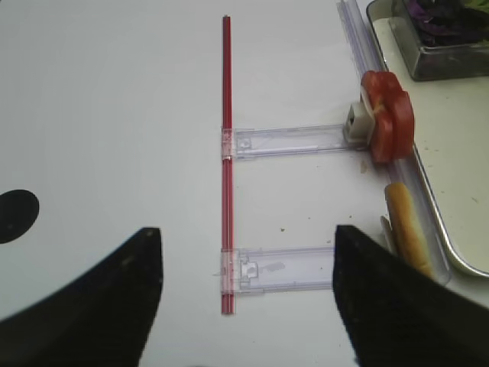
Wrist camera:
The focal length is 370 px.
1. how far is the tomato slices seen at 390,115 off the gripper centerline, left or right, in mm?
right by 113 millimeters
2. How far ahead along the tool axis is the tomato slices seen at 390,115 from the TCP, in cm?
18.2 centimeters
